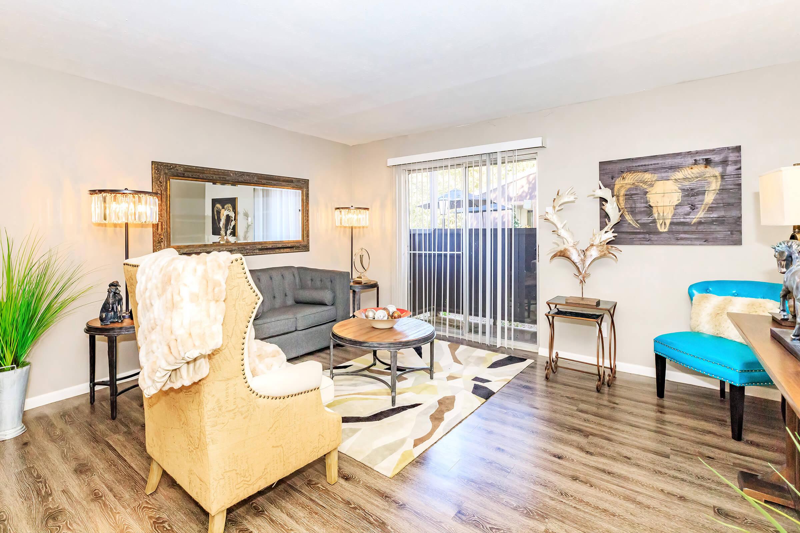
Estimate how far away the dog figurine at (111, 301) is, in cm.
311.3
